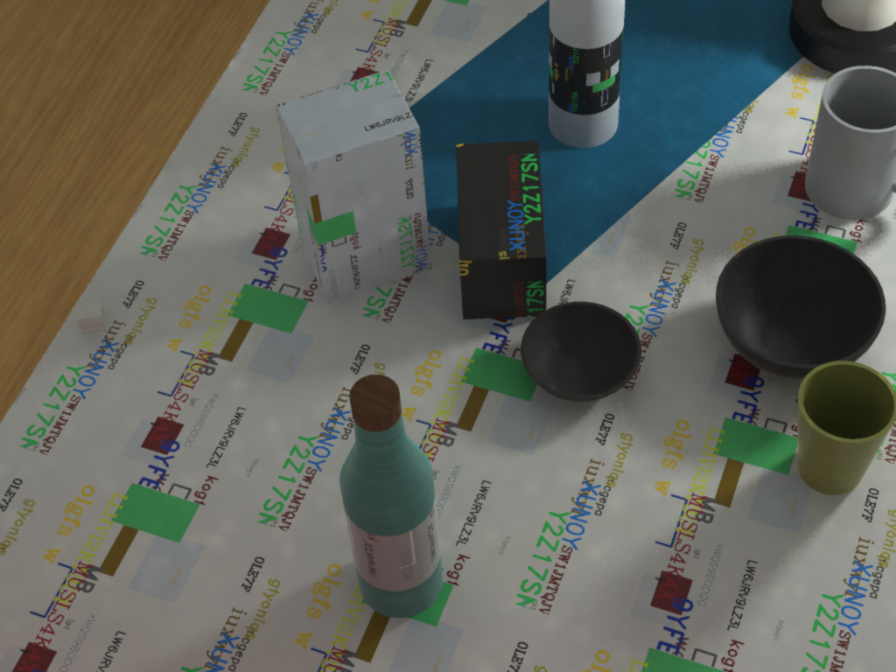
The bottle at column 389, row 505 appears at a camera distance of 101 centimeters.
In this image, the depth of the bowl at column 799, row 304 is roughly 127 centimeters.
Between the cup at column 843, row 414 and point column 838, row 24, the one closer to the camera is the cup at column 843, row 414.
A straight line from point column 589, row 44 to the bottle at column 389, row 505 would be 46 centimeters long.
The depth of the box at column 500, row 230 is 123 centimeters.
